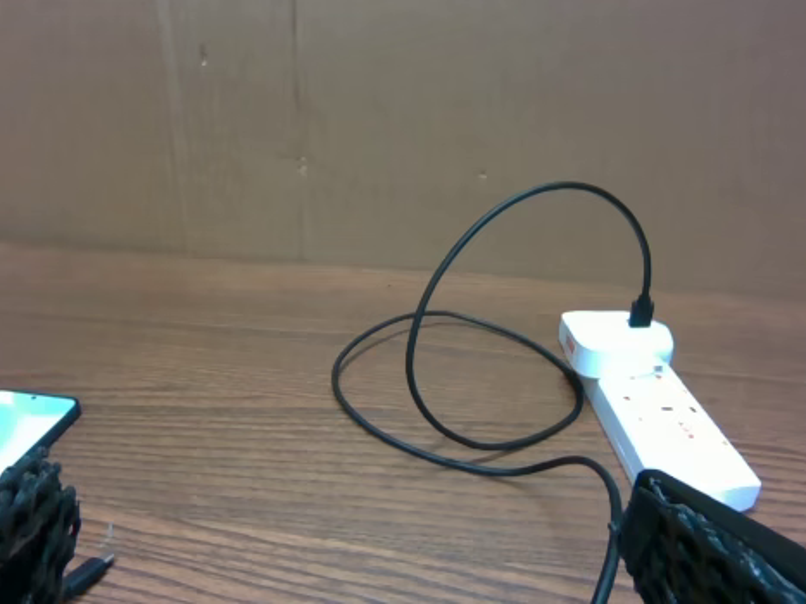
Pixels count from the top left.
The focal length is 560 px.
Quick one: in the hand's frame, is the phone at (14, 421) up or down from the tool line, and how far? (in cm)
16.9 cm down
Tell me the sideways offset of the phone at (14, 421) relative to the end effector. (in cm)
23.7 cm left
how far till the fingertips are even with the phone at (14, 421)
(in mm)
236 mm
